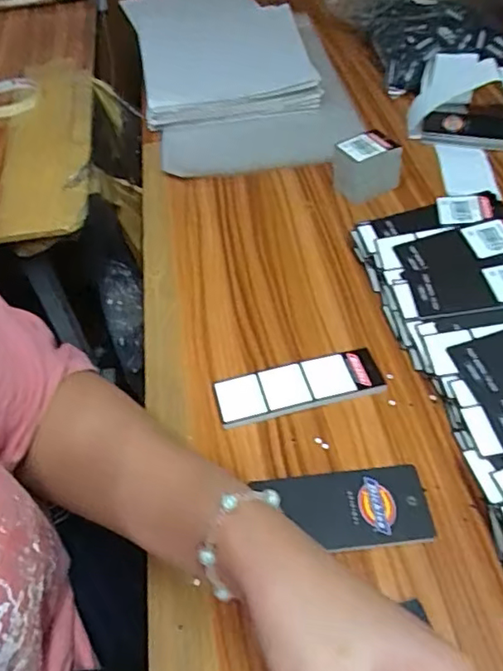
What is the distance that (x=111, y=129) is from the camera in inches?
32.94

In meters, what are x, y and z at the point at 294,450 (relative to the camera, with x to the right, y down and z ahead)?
(0.029, 0.078, 0.374)

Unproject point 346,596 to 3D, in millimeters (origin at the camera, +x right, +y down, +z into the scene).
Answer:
(35, 95, 202)

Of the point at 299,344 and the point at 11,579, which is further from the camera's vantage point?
the point at 299,344

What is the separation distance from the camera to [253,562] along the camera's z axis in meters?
0.218

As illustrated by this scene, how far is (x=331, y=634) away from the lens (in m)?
0.192

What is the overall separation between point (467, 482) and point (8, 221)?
0.493 metres

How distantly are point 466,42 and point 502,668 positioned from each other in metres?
0.648

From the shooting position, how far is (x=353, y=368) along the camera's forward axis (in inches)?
16.12

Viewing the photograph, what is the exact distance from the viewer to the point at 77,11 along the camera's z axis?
98.2cm

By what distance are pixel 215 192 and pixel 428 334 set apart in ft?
0.907

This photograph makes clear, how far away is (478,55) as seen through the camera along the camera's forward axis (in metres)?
0.637

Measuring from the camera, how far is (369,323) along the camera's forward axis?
44.4cm

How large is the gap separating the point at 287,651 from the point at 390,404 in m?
0.223

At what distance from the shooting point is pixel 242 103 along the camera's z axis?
2.203ft

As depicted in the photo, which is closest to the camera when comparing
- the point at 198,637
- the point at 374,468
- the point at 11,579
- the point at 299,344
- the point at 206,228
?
the point at 11,579

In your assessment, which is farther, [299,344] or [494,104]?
[494,104]

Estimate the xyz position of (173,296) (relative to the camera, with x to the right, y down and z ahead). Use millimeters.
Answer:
(-69, -34, 485)

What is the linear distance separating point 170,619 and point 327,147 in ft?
1.864

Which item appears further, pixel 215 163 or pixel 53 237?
pixel 215 163

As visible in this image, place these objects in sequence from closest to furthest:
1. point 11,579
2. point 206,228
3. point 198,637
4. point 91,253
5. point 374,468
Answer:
point 11,579, point 198,637, point 374,468, point 206,228, point 91,253

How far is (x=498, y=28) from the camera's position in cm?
66.0

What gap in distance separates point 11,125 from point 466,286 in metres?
0.615
